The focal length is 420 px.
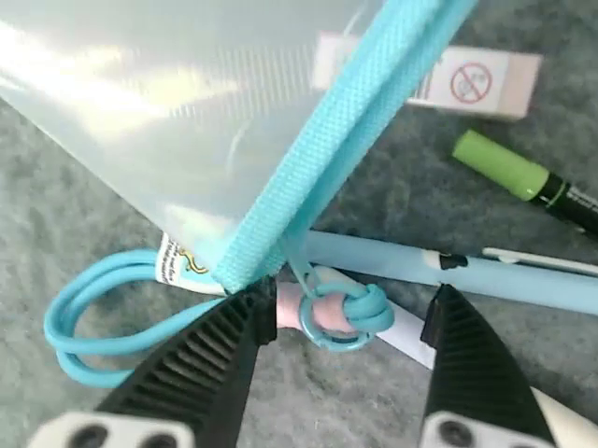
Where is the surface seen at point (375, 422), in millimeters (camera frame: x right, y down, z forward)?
(25, 72, 153)

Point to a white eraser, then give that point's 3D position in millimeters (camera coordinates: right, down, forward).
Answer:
(467, 79), at (48, -44, 127)

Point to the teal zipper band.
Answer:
(355, 121)

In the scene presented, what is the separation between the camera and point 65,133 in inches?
6.43

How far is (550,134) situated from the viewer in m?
0.127

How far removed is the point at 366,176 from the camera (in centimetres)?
14.2

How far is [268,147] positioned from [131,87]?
0.054 meters

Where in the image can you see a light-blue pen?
(420, 266)

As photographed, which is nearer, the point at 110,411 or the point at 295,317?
the point at 110,411

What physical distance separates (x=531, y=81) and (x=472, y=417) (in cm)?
9.5

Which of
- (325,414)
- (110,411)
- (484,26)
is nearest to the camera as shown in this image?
(110,411)

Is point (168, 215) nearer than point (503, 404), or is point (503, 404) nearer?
point (503, 404)

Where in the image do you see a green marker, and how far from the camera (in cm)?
(509, 166), 12.4 cm

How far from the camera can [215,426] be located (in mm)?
83

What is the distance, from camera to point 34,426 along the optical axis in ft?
0.654

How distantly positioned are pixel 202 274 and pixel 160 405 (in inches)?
3.07

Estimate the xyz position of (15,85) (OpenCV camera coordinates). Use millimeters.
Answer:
(-117, -56, 169)

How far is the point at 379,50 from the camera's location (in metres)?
0.108

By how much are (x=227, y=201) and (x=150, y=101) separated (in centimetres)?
4.4

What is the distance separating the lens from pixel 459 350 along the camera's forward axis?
0.097m

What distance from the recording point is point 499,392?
0.084 m
